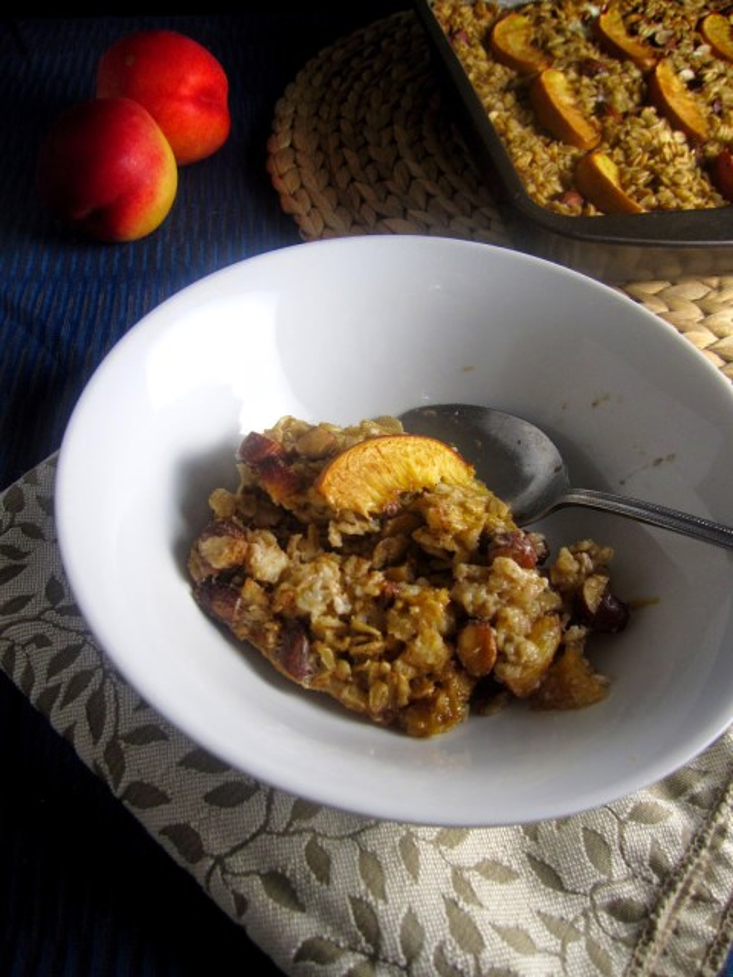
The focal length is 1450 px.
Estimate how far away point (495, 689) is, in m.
0.430
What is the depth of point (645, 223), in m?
0.550
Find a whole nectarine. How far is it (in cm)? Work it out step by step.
Location: (107, 170)
Edge pixels: (71, 107), (145, 234)
Span in pixels = sqrt((145 - 71)^2 + (234 - 107)^2) = 147 px
Actual span: about 6.3 cm
Depth = focal length * actual span / span in pixels = 1450 * 6.3 / 147 = 62.1 cm
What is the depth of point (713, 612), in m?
0.423
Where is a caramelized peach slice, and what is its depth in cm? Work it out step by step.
Location: (388, 472)
Edge pixels: (316, 487), (463, 458)
Span in pixels = sqrt((463 - 316)^2 + (487 - 458)^2) = 150 px
Actual span: about 4.6 cm
Depth = focal length * actual span / span in pixels = 1450 * 4.6 / 150 = 44.5 cm
